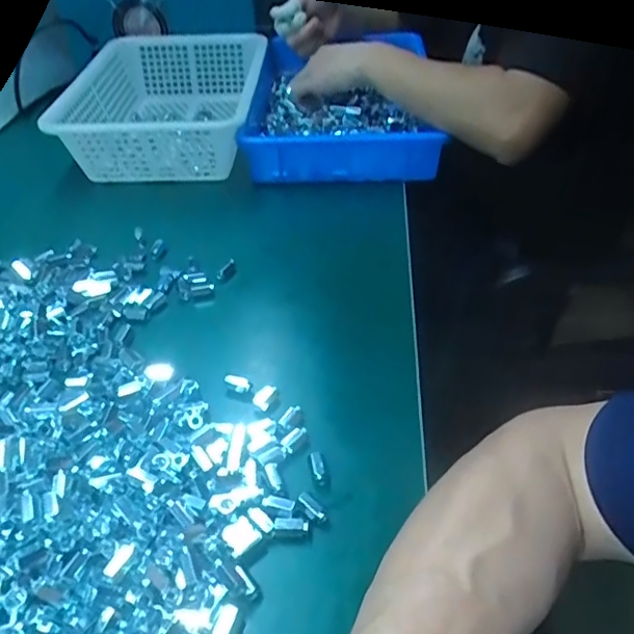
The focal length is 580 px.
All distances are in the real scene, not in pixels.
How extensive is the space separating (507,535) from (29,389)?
364mm

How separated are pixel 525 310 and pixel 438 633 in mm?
702

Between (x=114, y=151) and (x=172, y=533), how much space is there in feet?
1.581

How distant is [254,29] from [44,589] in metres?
0.769

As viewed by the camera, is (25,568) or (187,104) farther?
(187,104)

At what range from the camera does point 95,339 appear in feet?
1.624

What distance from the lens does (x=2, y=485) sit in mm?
343

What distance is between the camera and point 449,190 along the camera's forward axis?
2.200 ft

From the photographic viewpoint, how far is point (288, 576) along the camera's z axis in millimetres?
351

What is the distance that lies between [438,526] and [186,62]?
773 millimetres

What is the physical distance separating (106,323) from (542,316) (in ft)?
2.194

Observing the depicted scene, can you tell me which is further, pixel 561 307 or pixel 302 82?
pixel 561 307

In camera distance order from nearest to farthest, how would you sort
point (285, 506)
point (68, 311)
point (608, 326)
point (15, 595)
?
point (15, 595) < point (285, 506) < point (68, 311) < point (608, 326)

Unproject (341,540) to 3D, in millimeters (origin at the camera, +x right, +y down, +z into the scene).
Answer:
(16, 143, 370)

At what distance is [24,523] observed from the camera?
0.327 meters

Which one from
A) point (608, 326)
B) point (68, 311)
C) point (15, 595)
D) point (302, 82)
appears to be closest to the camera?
point (15, 595)

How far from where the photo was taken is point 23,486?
0.348 meters

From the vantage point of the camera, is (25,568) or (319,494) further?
(319,494)

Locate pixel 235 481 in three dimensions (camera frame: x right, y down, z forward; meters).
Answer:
(-0.054, 0.108, 0.380)

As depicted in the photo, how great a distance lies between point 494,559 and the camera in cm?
29.5

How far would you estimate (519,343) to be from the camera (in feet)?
3.273

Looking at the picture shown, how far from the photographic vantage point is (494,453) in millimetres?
338

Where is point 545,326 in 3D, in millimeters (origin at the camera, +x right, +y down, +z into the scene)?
(371, 16, 941)
